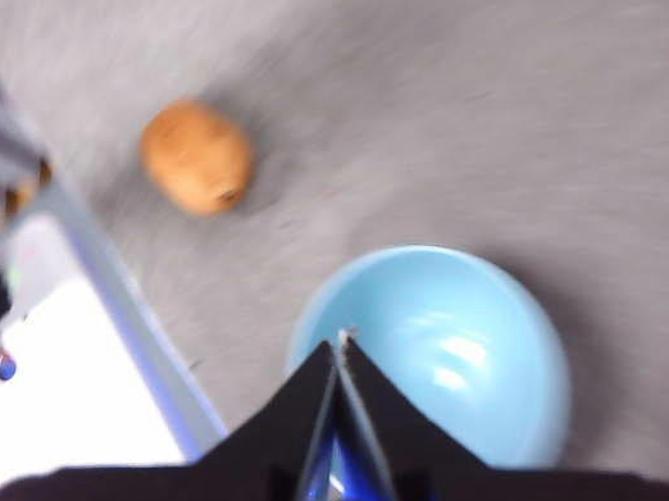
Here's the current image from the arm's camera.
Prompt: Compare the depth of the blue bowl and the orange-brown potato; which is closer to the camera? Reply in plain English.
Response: The blue bowl is nearer the lens.

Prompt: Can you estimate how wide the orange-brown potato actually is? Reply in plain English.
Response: Best guess: 7.9 centimeters.

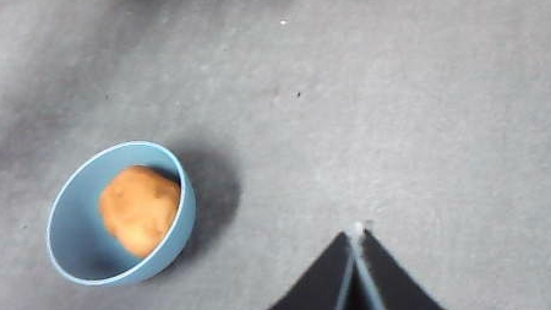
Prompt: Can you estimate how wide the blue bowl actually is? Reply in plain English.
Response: Best guess: 12.1 centimeters.

